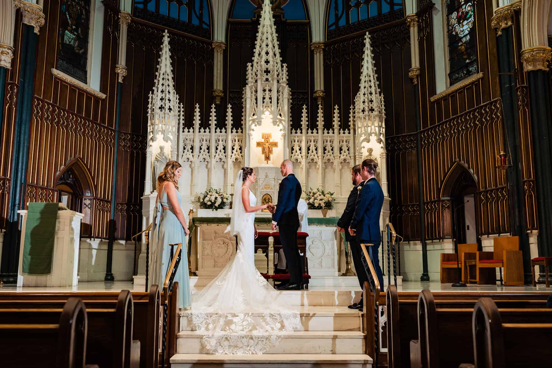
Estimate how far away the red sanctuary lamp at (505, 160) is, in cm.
907.0
